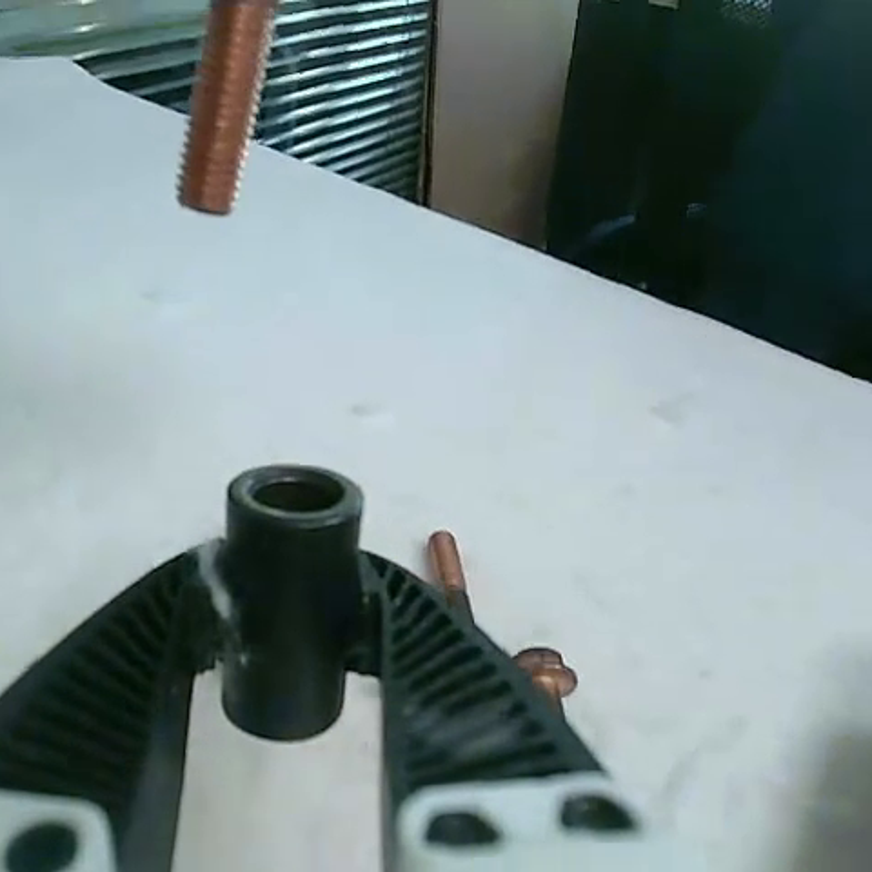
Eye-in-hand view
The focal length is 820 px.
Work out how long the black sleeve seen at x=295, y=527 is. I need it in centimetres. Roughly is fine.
4
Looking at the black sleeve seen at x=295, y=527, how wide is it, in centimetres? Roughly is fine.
2
